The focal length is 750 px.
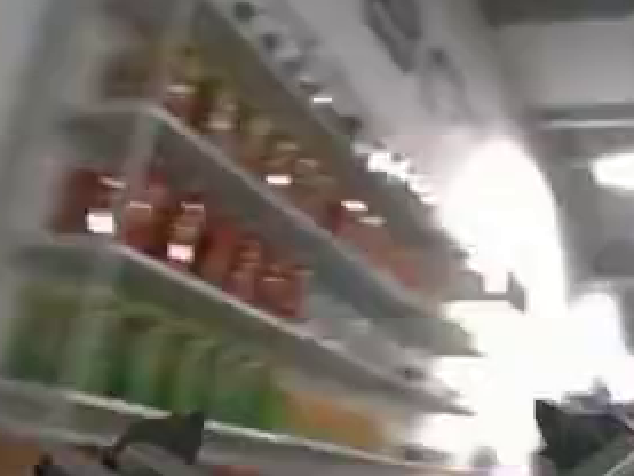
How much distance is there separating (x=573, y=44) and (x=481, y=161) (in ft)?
2.910

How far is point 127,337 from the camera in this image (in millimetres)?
1676

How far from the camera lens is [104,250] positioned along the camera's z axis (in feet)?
4.916

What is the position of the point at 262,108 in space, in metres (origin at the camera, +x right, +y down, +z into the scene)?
(-0.157, -0.370, 2.154)

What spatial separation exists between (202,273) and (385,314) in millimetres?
1283

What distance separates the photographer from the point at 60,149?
1.721m

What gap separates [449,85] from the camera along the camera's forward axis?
13.282 feet

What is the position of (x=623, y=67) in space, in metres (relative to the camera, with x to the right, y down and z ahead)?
(1.911, -1.060, 4.585)

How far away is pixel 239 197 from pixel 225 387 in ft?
1.619

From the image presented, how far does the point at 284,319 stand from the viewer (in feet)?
7.285

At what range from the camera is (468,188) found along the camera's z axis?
4.411 metres

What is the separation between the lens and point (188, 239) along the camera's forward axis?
6.078 feet

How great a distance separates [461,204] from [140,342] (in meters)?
2.969

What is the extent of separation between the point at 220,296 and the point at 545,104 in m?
4.099

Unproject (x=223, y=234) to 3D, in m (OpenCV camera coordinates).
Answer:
(-0.243, -0.009, 1.955)

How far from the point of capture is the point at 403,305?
2.898 metres

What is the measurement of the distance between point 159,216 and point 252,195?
28.1cm

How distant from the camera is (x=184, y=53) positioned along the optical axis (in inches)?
71.32
